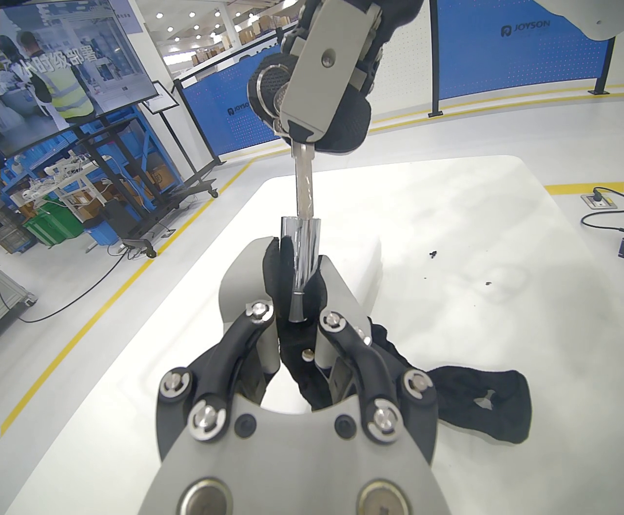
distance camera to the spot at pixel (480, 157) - 46.9 cm
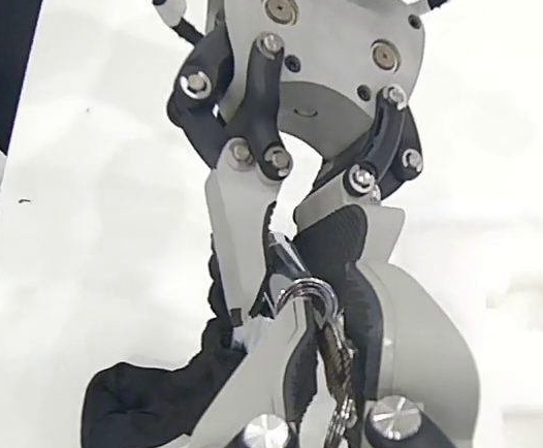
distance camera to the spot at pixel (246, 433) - 8.3 cm
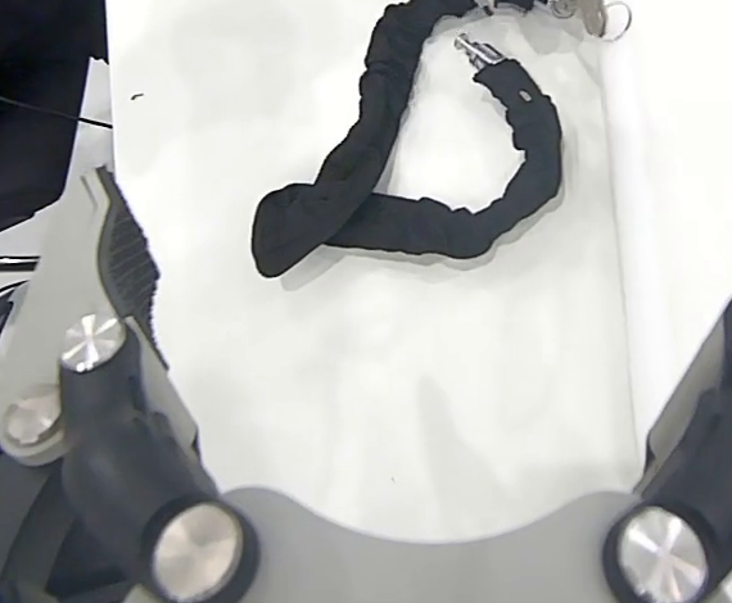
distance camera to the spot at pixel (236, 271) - 39.4 cm
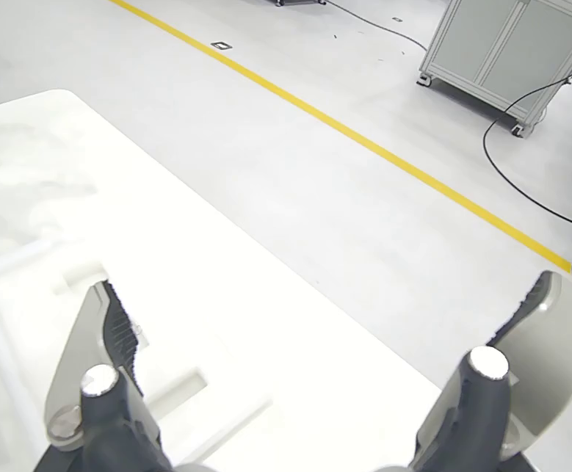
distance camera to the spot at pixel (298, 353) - 42.6 cm
